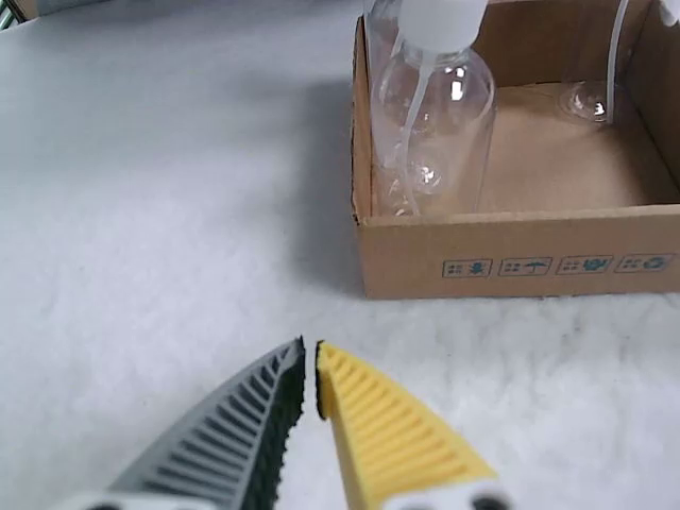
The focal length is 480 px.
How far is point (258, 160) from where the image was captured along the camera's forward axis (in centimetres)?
28.3

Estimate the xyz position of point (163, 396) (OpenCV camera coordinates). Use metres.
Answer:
(-0.076, 0.060, 0.206)

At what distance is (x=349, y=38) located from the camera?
35.6 cm

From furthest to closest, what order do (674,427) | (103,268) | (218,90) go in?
(218,90), (103,268), (674,427)

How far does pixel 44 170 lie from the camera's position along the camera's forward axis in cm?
29.9

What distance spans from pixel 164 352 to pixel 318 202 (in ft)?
0.35

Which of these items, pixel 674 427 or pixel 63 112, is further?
pixel 63 112

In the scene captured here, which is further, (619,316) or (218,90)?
(218,90)

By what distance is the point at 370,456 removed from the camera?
9.2cm

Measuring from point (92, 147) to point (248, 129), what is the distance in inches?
3.94

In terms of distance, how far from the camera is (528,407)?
19.5 cm

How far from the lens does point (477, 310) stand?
22.1 centimetres

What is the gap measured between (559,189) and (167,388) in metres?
0.22

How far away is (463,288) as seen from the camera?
21.7 centimetres

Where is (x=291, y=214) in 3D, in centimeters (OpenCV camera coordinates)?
(-2.7, -2.2, 25.7)

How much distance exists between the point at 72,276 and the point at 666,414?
11.02 inches

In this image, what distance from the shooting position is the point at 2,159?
31.1 centimetres

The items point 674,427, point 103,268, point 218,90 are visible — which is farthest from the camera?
point 218,90

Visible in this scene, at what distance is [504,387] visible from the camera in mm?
201

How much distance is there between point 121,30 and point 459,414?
393 mm

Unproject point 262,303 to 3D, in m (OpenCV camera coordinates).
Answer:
(-0.038, 0.023, 0.228)

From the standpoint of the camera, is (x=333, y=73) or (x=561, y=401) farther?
(x=333, y=73)

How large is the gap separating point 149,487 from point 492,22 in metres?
0.29
